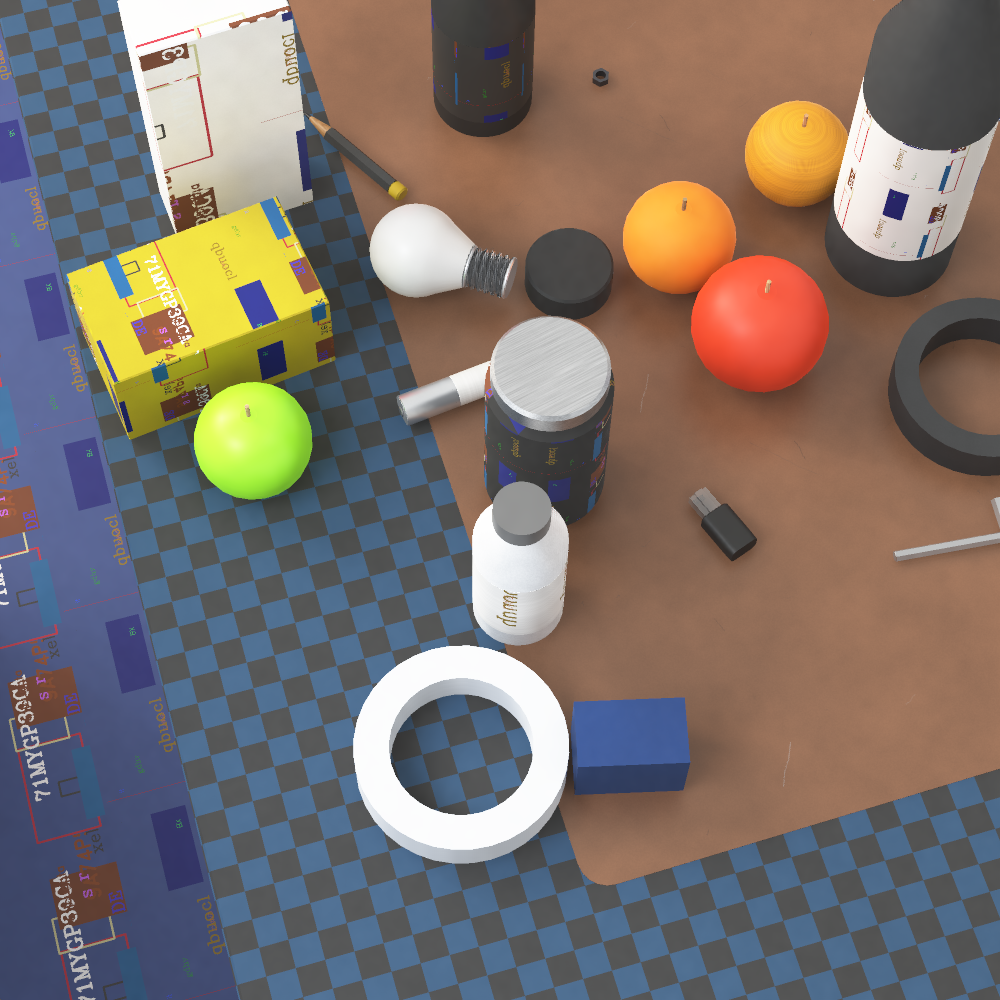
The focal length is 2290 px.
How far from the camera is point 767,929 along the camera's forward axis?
1.181m

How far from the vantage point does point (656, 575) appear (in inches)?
49.93

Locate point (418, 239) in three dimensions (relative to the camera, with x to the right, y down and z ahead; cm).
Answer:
(-4.6, -14.8, 130.1)

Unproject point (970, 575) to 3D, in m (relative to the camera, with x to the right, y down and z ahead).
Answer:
(0.261, 0.042, 1.270)

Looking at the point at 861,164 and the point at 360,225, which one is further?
the point at 360,225

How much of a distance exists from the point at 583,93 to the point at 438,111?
0.091 meters

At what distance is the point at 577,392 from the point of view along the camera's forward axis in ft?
3.836

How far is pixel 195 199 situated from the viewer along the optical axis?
4.352ft

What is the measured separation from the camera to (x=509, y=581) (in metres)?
1.174

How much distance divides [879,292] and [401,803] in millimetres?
424

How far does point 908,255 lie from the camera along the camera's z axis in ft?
4.289

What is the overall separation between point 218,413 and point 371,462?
3.89 inches

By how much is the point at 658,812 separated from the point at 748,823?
4.8 cm

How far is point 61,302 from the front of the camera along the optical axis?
218.1 centimetres

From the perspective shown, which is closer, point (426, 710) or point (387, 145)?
point (426, 710)

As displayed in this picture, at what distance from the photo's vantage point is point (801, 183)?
1.334m

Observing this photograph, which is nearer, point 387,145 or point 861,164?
point 861,164
